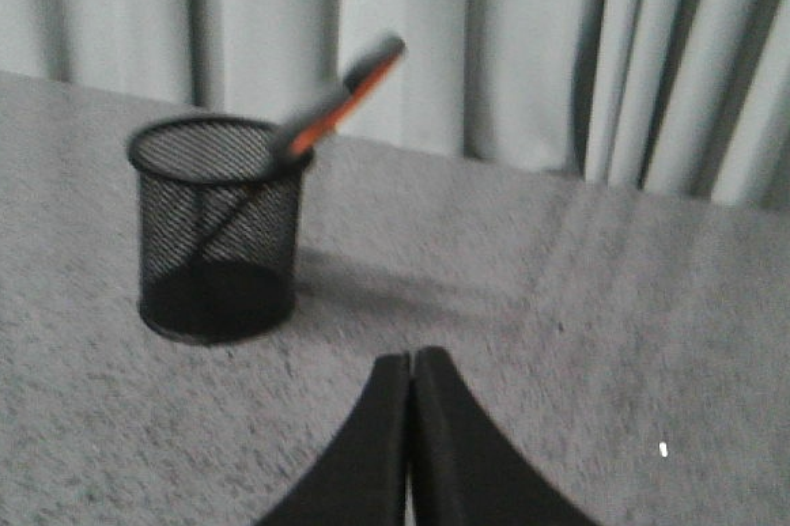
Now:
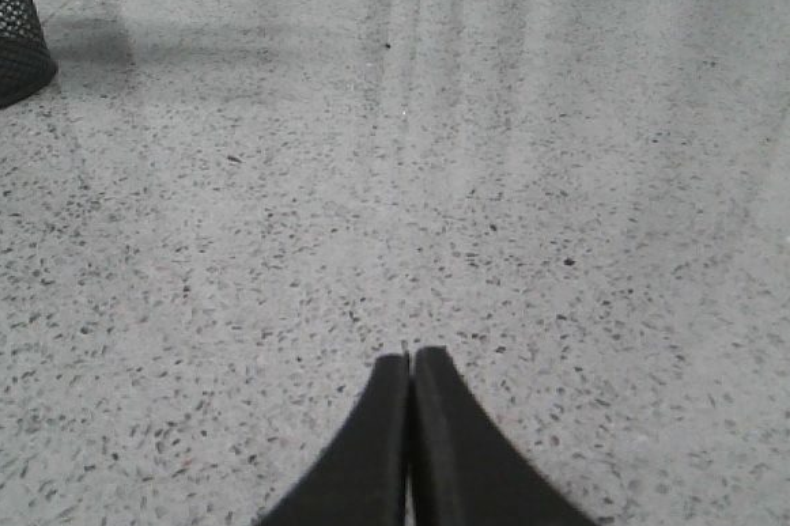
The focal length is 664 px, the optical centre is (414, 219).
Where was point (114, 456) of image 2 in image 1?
out of view
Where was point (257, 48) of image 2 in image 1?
[451, 310]
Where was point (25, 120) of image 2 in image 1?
[269, 354]
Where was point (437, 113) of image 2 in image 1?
[600, 417]
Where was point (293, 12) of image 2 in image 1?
[481, 273]
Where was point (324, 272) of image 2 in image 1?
out of view
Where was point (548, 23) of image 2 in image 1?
[712, 329]
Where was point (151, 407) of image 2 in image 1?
out of view
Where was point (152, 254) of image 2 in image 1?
out of view
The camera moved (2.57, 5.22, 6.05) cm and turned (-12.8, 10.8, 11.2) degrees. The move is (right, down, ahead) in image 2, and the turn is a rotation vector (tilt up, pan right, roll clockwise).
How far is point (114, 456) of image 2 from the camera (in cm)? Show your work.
Match in image 1: out of view, so can't triangulate
Depth by eye ≈ 14.8 cm
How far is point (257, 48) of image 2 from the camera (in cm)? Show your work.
Match in image 1: (451, 310)
Lens distortion: small
Without the rotation = (451, 310) rotated by (12.8, -10.8, -11.2) degrees = (328, 165)
Parallax in y = 165 − 48 = 117 px
Pixels from centre = 165 − 219 = -54 px
Depth = (focal length × move down − pixels from centre × move ahead) ÷ parallax = (664 × 5.22 − (-54) × 6.05) ÷ 117 = (3466.08 − (-326.7)) ÷ 117 = 3792.78 ÷ 117 = 32.4 cm
